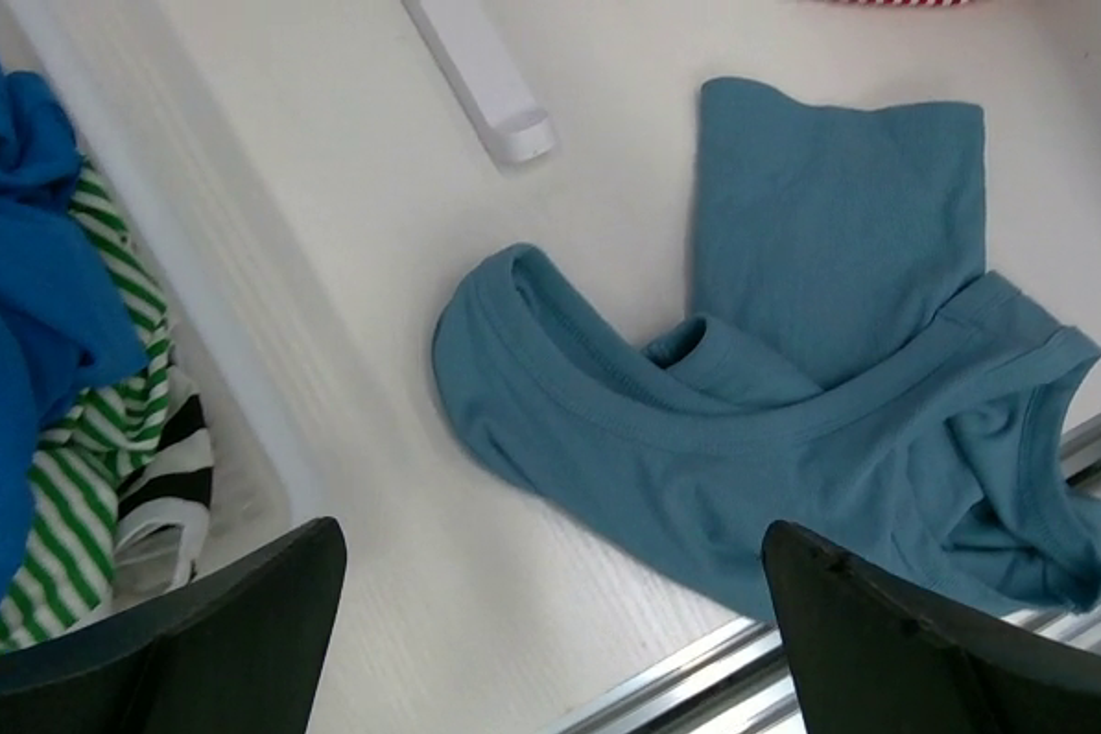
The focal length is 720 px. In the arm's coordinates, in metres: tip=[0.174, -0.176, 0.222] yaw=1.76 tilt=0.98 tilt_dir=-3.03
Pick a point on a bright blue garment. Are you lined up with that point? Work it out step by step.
Bright blue garment: pixel (32, 277)
Going straight down, the gripper lands at: (516, 535)
Offset right in the image ≈ -0.167 m
Offset up in the image ≈ 0.084 m
Image right, in the arm's axes = (cos(yaw), sin(yaw)) = (cos(1.76), sin(1.76)) = (-0.188, 0.982)
Image up, in the arm's axes = (-sin(yaw), cos(yaw)) = (-0.982, -0.188)
Move = offset right · image right + offset up · image up = -0.167 · (-0.188, 0.982) + 0.084 · (-0.982, -0.188) = (-0.051, -0.180) m
Goal = tip + move = (0.174, -0.176) + (-0.051, -0.180) = (0.123, -0.356) m
Distance to move = √((-0.051)² + (-0.180)²) = 0.187 m
Lined up (within 0.02 m)? 0.187 ≥ 0.02, so no
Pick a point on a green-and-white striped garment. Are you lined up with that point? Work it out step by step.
Green-and-white striped garment: pixel (87, 498)
Going straight down, the gripper lands at: (516, 535)
Offset right in the image ≈ -0.165 m
Offset up in the image ≈ 0.012 m
Image right, in the arm's axes = (cos(yaw), sin(yaw)) = (cos(1.76), sin(1.76)) = (-0.188, 0.982)
Image up, in the arm's axes = (-sin(yaw), cos(yaw)) = (-0.982, -0.188)
Move = offset right · image right + offset up · image up = -0.165 · (-0.188, 0.982) + 0.012 · (-0.982, -0.188) = (0.019, -0.164) m
Goal = tip + move = (0.174, -0.176) + (0.019, -0.164) = (0.193, -0.340) m
Distance to move = √(0.019² + (-0.164)²) = 0.165 m
Lined up (within 0.02 m)? 0.165 ≥ 0.02, so no
